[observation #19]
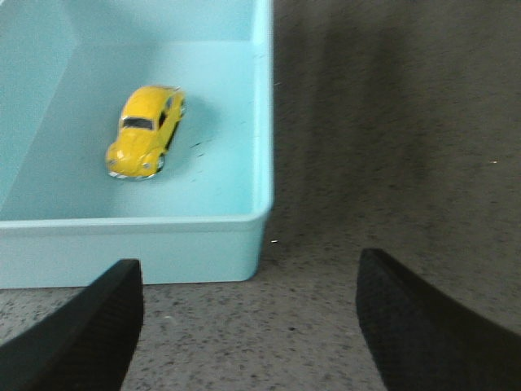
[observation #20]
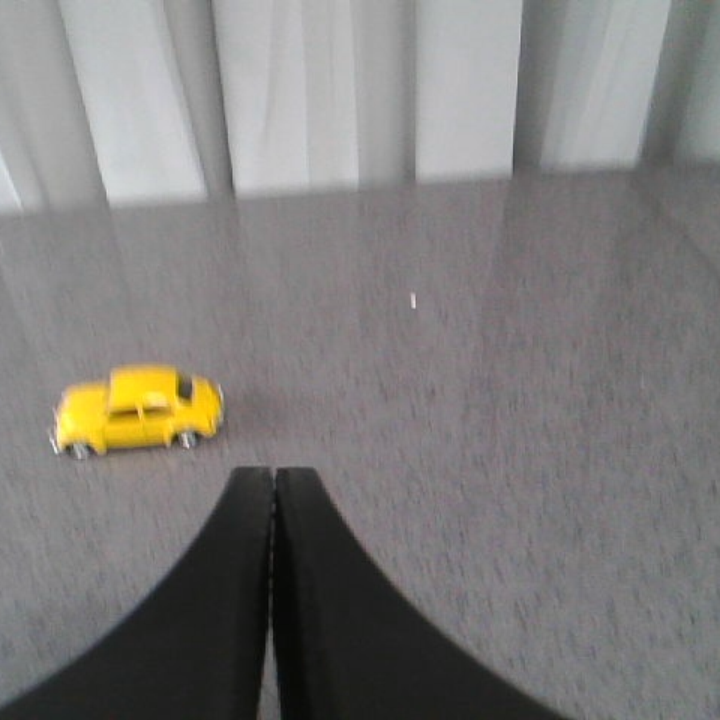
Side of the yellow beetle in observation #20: left.
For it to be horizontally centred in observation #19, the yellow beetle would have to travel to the right.
